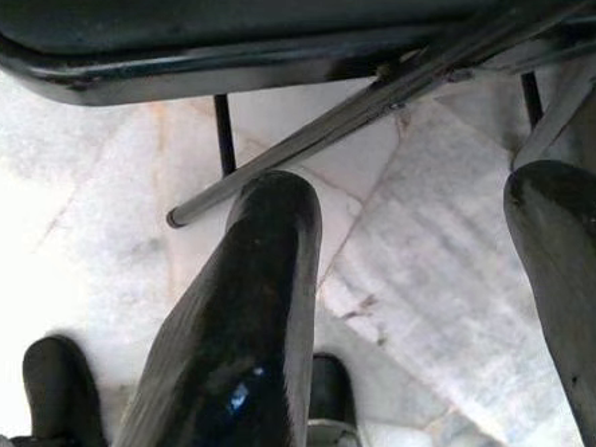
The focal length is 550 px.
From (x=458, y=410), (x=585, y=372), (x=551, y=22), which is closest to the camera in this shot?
(x=585, y=372)

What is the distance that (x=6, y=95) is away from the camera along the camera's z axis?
71.6cm

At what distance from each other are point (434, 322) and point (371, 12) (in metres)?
0.467

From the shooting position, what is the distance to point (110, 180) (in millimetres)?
695

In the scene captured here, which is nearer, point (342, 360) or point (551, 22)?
point (551, 22)

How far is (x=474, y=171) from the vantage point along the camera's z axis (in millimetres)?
677

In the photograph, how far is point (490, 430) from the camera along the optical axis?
0.652 m

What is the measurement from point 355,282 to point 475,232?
0.537 ft

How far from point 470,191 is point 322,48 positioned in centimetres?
44.4

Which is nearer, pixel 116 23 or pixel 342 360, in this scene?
pixel 116 23

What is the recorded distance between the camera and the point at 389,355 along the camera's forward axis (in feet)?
2.186

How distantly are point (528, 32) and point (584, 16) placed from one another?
0.140 ft

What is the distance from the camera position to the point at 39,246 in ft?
2.276

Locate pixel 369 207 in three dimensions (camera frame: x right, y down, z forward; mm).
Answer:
(91, -20, 680)

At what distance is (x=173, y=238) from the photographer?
68.3cm

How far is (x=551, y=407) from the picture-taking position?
0.650 m

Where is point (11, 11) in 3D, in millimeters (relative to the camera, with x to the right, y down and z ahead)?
(-145, -108, 284)

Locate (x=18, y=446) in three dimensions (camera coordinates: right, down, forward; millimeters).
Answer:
(-273, 218, 581)

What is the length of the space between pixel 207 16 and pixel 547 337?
245 millimetres

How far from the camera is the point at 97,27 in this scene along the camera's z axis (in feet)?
0.923

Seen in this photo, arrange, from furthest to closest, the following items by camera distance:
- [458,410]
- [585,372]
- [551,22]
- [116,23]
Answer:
[458,410] → [116,23] → [551,22] → [585,372]

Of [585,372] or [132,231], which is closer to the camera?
[585,372]

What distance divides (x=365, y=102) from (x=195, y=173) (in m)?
0.406
